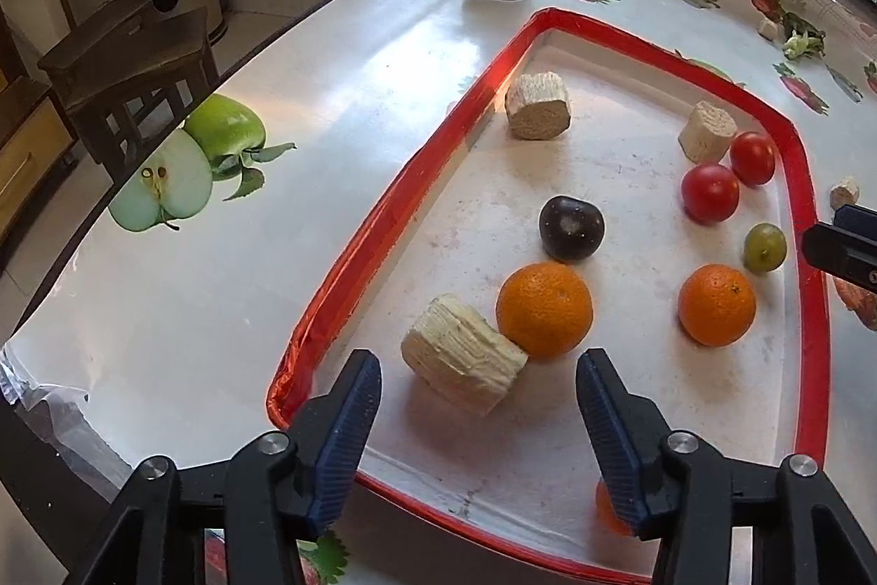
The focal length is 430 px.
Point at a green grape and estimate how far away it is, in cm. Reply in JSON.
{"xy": [765, 247], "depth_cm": 18.7}
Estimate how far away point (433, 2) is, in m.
0.309
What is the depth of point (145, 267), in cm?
15.0
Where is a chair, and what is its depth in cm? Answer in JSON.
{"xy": [127, 67], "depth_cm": 69.0}
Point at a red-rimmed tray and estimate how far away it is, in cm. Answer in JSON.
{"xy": [386, 208], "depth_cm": 15.7}
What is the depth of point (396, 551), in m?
0.114
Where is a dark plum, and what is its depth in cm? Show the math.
Pixel: (572, 229)
Endpoints: (539, 220), (601, 241)
Size in pixels = √((601 − 539)² + (241 − 220)²) = 65 px
Actual size ≈ 2.8 cm
Distance from the camera = focal length × actual size ÷ size in pixels = 430 × 2.8 ÷ 65 = 18.5 cm
